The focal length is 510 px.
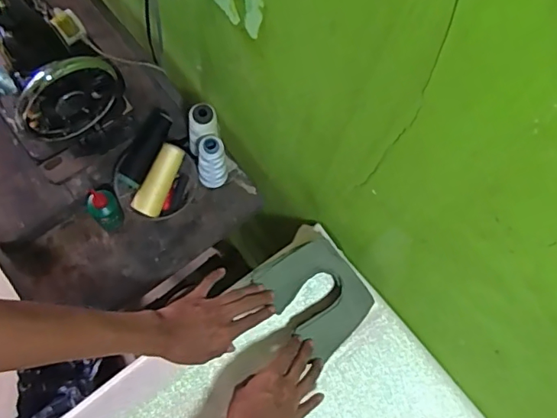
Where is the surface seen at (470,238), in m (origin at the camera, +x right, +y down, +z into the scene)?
(0.186, 0.028, 0.504)

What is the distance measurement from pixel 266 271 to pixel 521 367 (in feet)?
1.085

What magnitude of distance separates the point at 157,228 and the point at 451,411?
50.5 centimetres

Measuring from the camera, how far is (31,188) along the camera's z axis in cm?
75.8

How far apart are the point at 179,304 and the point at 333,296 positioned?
237mm

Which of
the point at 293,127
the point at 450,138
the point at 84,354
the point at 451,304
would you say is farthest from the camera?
the point at 293,127

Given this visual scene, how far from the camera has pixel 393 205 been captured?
589 millimetres

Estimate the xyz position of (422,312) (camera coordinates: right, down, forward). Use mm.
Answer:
(196, 142, 708)

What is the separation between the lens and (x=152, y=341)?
583 millimetres

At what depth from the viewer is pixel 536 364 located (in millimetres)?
545

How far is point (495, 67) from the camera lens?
1.159ft

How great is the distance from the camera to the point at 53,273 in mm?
737

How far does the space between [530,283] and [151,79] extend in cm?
63.6

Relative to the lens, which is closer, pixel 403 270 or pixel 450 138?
pixel 450 138

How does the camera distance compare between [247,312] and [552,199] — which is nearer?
[552,199]

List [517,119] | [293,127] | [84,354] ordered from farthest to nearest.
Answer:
[293,127], [84,354], [517,119]

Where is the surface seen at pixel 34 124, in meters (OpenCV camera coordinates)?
(-0.317, -0.110, 0.638)

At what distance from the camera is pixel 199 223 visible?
790 mm

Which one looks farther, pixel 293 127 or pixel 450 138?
pixel 293 127

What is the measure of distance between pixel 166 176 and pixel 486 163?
1.518ft

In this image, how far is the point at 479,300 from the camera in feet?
1.870

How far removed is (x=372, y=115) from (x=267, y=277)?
30.0 cm

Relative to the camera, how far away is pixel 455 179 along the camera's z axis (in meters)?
0.463
